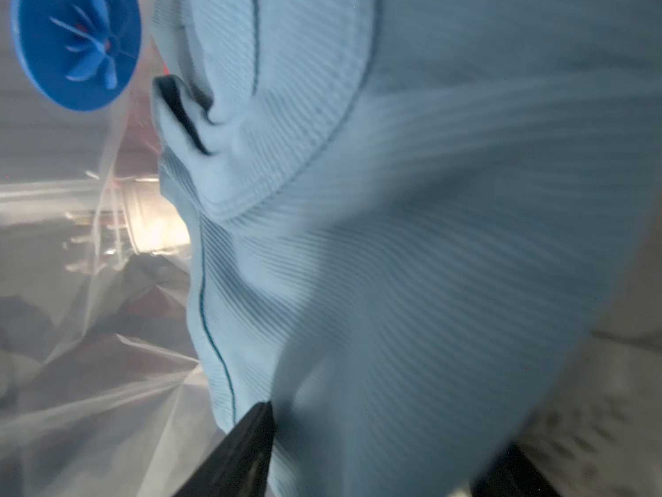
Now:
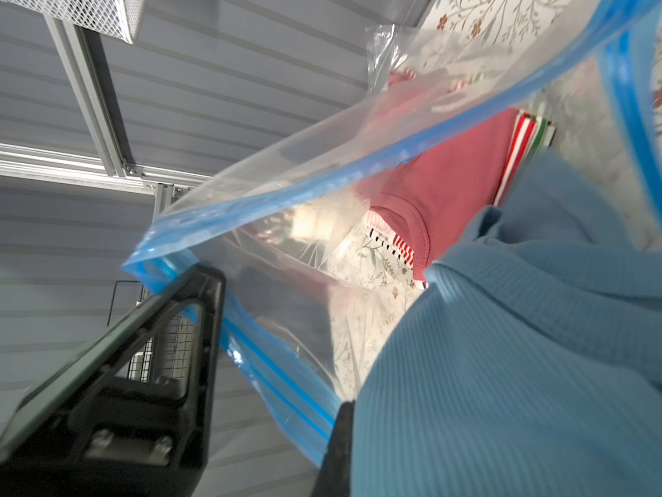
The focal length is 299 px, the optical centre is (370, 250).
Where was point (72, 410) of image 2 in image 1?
moved
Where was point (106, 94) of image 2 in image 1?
out of view
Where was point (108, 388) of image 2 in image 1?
moved
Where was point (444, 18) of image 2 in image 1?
out of view
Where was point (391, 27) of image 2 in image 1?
out of view
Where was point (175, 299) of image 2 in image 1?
moved
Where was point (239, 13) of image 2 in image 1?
out of view
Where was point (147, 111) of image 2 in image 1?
out of view
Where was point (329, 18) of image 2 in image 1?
out of view
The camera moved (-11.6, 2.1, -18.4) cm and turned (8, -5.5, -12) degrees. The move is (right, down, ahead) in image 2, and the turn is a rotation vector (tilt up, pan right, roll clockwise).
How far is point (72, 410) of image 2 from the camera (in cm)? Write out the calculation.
In image 1: it moved, so can't triangulate
Estimated depth ≈ 9.4 cm
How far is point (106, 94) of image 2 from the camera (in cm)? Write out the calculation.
In image 1: out of view, so can't triangulate
Estimated depth ≈ 51.6 cm
